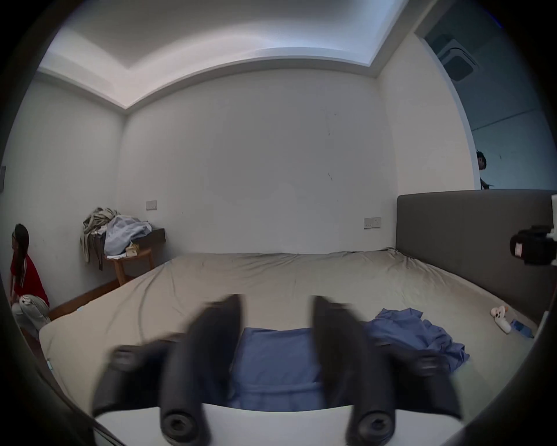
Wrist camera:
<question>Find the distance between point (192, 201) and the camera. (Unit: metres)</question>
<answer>Looks like 1.379 metres.</answer>
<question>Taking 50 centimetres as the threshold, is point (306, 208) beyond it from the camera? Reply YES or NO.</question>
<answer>YES.</answer>
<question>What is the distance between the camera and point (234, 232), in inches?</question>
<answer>The camera is 54.3 inches from point (234, 232).</answer>
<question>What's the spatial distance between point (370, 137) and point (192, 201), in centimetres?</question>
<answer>172.4 centimetres or so.</answer>
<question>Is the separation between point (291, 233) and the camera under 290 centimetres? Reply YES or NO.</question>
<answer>YES.</answer>
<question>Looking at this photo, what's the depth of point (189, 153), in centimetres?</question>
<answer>It's 134.0 centimetres away.</answer>
